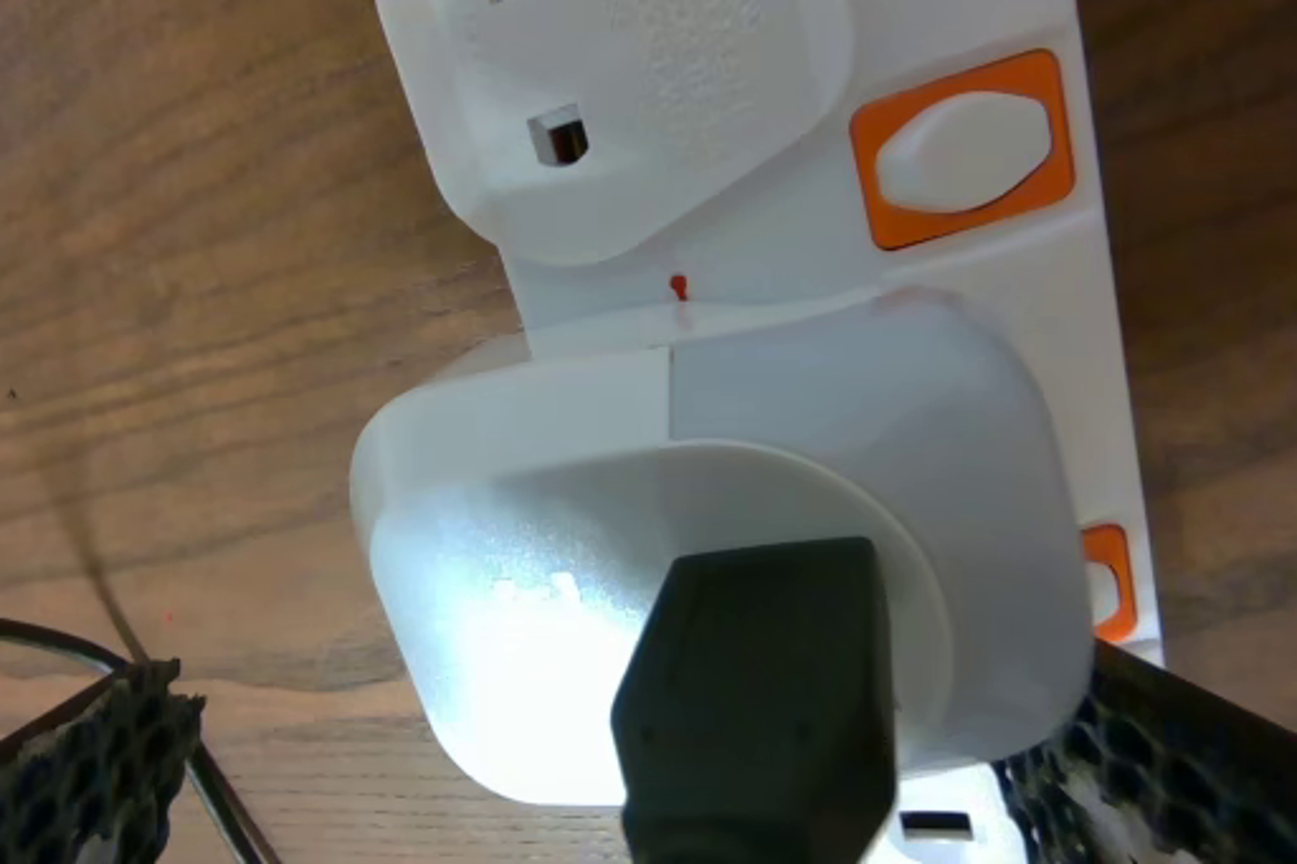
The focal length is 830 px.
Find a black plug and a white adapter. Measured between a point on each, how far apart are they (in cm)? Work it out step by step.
Black plug: at (751, 703), depth ≈ 4.7 cm
White adapter: at (756, 140), depth ≈ 8.5 cm
Gap across the image ≈ 4.6 cm
Depth gap = 8.5 - 4.7 = 3.8 cm
Distance = √(gap across the image² + depth gap²) = √(4.6² + 3.8²) = 6.0 cm
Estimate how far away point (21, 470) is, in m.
0.184
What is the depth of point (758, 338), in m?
0.072
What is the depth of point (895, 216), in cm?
8.6
